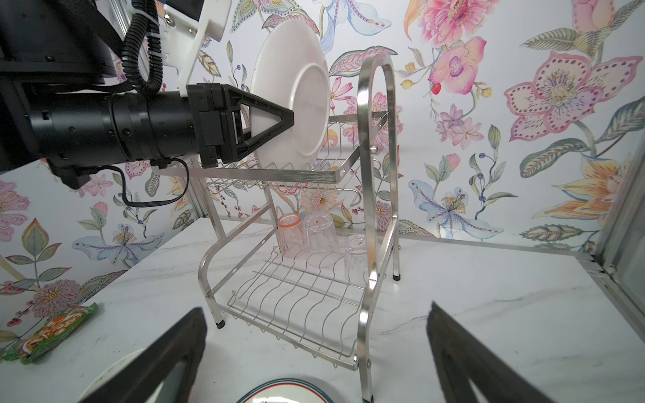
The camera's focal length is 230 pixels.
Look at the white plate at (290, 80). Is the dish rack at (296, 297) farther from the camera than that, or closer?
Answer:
farther
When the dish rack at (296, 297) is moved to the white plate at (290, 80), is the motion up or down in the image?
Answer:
up
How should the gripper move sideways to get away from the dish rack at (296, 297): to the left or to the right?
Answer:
right
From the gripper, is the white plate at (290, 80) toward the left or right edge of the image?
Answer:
left
